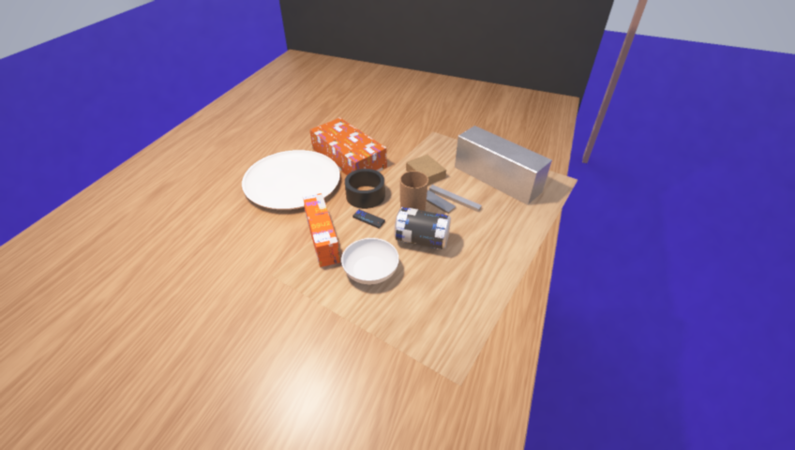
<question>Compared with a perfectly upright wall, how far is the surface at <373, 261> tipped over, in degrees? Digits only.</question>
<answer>89</answer>
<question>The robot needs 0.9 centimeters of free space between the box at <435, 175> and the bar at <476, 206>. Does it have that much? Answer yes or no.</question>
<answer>yes</answer>
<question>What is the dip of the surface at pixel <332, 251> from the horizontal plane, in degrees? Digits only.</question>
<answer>90</answer>
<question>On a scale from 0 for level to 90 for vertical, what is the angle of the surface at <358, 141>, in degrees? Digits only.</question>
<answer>0</answer>
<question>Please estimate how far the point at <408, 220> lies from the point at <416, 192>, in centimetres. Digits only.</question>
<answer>7.7</answer>
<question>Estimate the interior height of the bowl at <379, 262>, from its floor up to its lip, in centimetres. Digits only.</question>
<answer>3.2</answer>
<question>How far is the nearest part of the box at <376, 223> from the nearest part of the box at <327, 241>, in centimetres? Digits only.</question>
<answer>5.8</answer>
